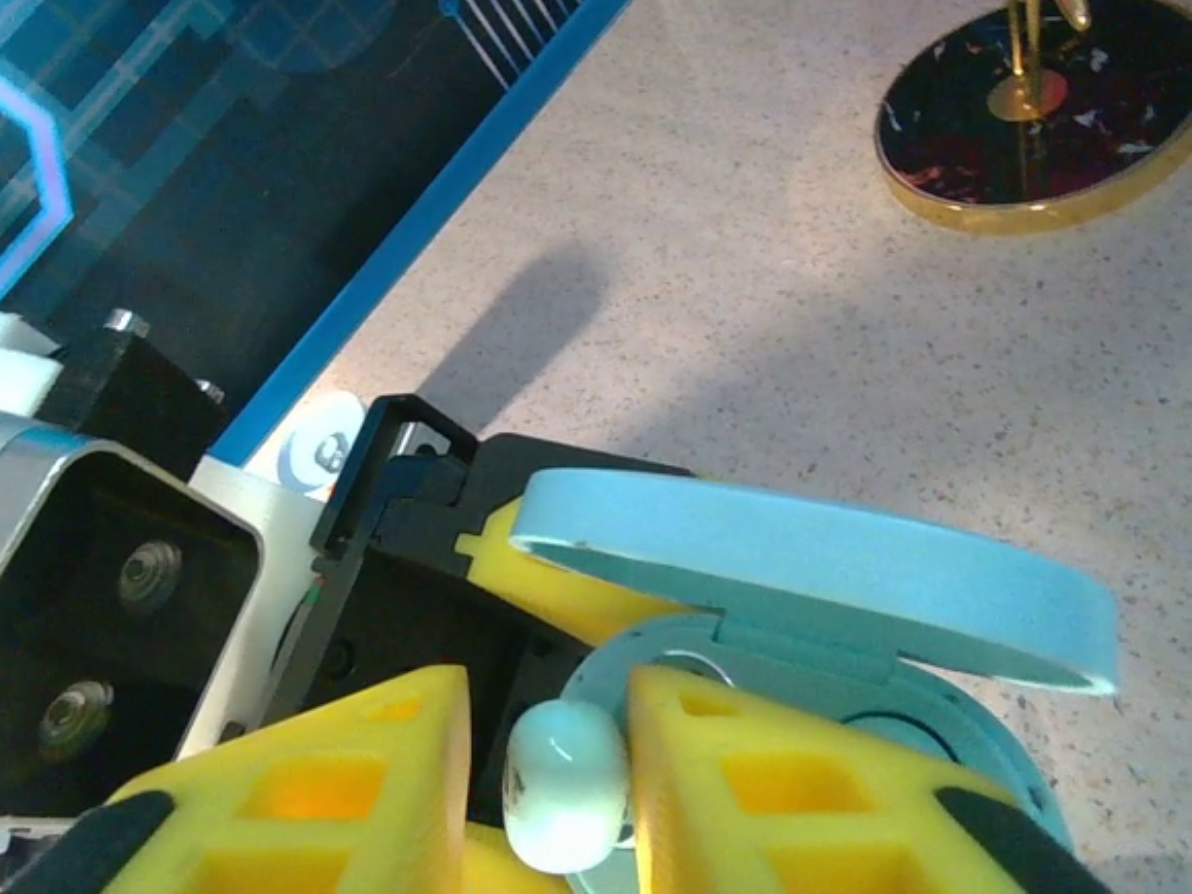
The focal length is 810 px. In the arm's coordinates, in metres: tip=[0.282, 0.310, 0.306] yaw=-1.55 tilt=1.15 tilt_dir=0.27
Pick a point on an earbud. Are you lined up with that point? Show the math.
Earbud: pixel (567, 761)
Spot straight below the gripper: (548, 707)
Error right in the picture ≈ 0.002 m
Error up in the picture ≈ -0.006 m
Picture right, in the arm's axes = (cos(yaw), sin(yaw)) = (cos(-1.55), sin(-1.55)) = (0.021, -1.000)
Picture up, in the arm's axes = (-sin(yaw), cos(yaw)) = (1.000, 0.021)
Move = error right · picture right + error up · picture up = 0.002 · (0.021, -1.000) + (-0.006) · (1.000, 0.021) = (-0.006, -0.002) m
New position = tip + move = (0.282, 0.310) + (-0.006, -0.002) = (0.276, 0.308) m
Distance to move = √((-0.006)² + (-0.002)²) = 0.006 m
Lined up (within 0.02 m)? 0.006 < 0.02, so yes
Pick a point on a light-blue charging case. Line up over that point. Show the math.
Light-blue charging case: pixel (900, 596)
Spot straight below the gripper: (548, 707)
Error right in the picture ≈ 0.042 m
Error up in the picture ≈ -0.002 m
Picture right, in the arm's axes = (cos(yaw), sin(yaw)) = (cos(-1.55), sin(-1.55)) = (0.021, -1.000)
Picture up, in the arm's axes = (-sin(yaw), cos(yaw)) = (1.000, 0.021)
Move = error right · picture right + error up · picture up = 0.042 · (0.021, -1.000) + (-0.002) · (1.000, 0.021) = (-0.001, -0.042) m
New position = tip + move = (0.282, 0.310) + (-0.001, -0.042) = (0.281, 0.268) m
Distance to move = √((-0.001)² + (-0.042)²) = 0.042 m
Lined up before the move (within 0.02 m)? 0.042 ≥ 0.02, so no
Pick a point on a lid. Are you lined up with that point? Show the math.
Lid: pixel (805, 569)
Spot straight below the gripper: (548, 707)
Error right in the picture ≈ 0.035 m
Error up in the picture ≈ 0.001 m
Picture right, in the arm's axes = (cos(yaw), sin(yaw)) = (cos(-1.55), sin(-1.55)) = (0.021, -1.000)
Picture up, in the arm's axes = (-sin(yaw), cos(yaw)) = (1.000, 0.021)
Move = error right · picture right + error up · picture up = 0.035 · (0.021, -1.000) + 0.001 · (1.000, 0.021) = (0.002, -0.035) m
New position = tip + move = (0.282, 0.310) + (0.002, -0.035) = (0.284, 0.275) m
Distance to move = √(0.002² + (-0.035)²) = 0.035 m
Lined up (within 0.02 m)? 0.035 ≥ 0.02, so no
